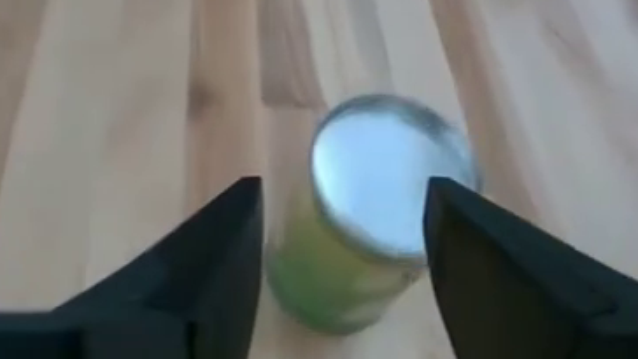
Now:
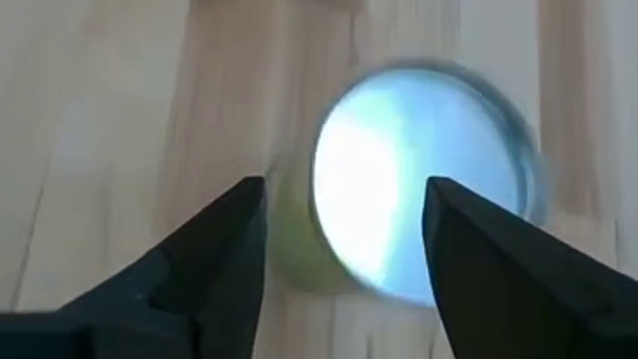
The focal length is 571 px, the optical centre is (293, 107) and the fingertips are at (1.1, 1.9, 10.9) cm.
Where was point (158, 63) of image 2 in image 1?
[166, 165]
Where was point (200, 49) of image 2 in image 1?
[199, 150]
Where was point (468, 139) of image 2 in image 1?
[426, 165]
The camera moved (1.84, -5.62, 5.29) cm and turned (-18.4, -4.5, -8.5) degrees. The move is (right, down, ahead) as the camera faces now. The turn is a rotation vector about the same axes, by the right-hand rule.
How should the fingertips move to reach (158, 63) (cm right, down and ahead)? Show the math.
In image 1: (166, 165)
Lens distortion: small
Corrected for the turn = (166, 165) rotated by (18.4, 4.5, 8.5) degrees = (217, -36)
Disparity in y = -36 − 63 = -99 px
Pixels from centre = -36 − 107 = -143 px
Depth = (focal length × move down − pixels from centre × move ahead) ÷ disparity = (571 × (-5.62) − (-143) × 5.29) ÷ (-99) = (-3209.02 − (-756.47)) ÷ (-99) = -2452.55 ÷ (-99) = 24.8 cm
Right of the camera = (x − centre x) × depth ÷ focal length = (158 − 293) × 24.8 ÷ 571 = -5.9 cm
Down from the camera = (y − centre y) × depth ÷ focal length = (63 − 107) × 24.8 ÷ 571 = -1.9 cm
From the fingertips = (right, down, depth) − fingertips = (-5.9, -1.9, 24.8) − (1.1, 1.9, 10.9) = (-7.0, -3.8, 13.9) cm
If I closed now, would that point be between the fingertips? no
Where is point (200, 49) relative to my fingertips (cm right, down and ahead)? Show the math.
In image 1: (199, 150)
Lens distortion: small
Corrected for the turn = (199, 150) rotated by (18.4, 4.5, 8.5) degrees = (251, -47)
Disparity in y = -47 − 49 = -96 px
Pixels from centre = -47 − 107 = -154 px
Depth = (focal length × move down − pixels from centre × move ahead) ÷ disparity = (571 × (-5.62) − (-154) × 5.29) ÷ (-96) = (-3209.02 − (-814.66)) ÷ (-96) = -2394.36 ÷ (-96) = 24.9 cm
Right of the camera = (x − centre x) × depth ÷ focal length = (200 − 293) × 24.9 ÷ 571 = -4.1 cm
Down from the camera = (y − centre y) × depth ÷ focal length = (49 − 107) × 24.9 ÷ 571 = -2.5 cm
From the fingertips = (right, down, depth) − fingertips = (-4.1, -2.5, 24.9) − (1.1, 1.9, 10.9) = (-5.2, -4.4, 14.0) cm
If I closed now, would that point be between the fingertips? no
